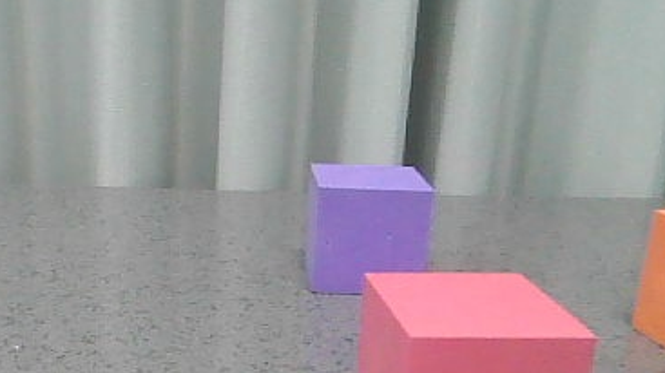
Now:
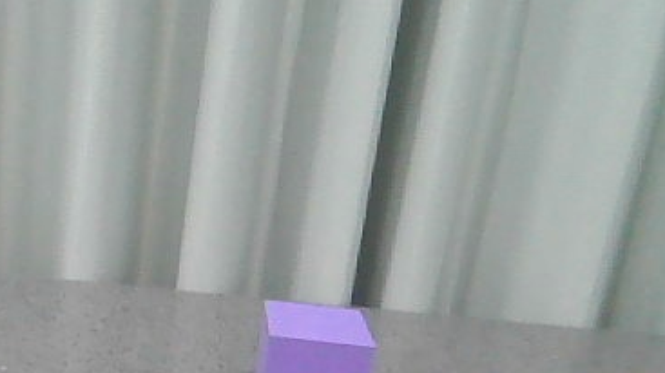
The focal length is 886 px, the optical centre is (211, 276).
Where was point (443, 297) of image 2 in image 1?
[497, 180]
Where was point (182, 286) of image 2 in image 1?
[223, 186]
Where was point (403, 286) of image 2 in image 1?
[455, 170]
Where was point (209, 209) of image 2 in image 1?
[245, 101]
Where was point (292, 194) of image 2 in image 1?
[331, 82]
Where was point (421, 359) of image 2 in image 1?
[481, 231]
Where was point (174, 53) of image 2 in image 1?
out of view
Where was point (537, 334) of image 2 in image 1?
[602, 205]
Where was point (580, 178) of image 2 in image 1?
[638, 36]
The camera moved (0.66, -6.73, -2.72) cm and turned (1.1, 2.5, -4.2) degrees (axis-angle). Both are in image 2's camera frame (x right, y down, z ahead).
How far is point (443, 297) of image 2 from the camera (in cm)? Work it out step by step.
Same point in image 1: (497, 180)
Lens distortion: small
Without the rotation = (497, 180) rotated by (-1.1, -2.5, 4.2) degrees = (460, 218)
Parallax in y = 218 - 297 = -79 px
Pixels from centre = 218 - 276 = -58 px
Depth = (focal length * move down - pixels from centre * move ahead) / parallax = (886 * (-6.73) - (-58) * (-2.72)) / (-79) = (-5962.78 - 157.76) / (-79) = -6120.54 / (-79) = 77.5 cm
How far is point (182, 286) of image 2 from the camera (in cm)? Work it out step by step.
Same point in image 1: (223, 186)
Lens distortion: small
Without the rotation = (223, 186) rotated by (-1.1, -2.5, 4.2) degrees = (190, 203)
Parallax in y = 203 - 286 = -83 px
Pixels from centre = 203 - 276 = -73 px
Depth = (focal length * move down - pixels from centre * move ahead) / parallax = (886 * (-6.73) - (-73) * (-2.72)) / (-83) = (-5962.78 - 198.56) / (-83) = -6161.34 / (-83) = 74.2 cm
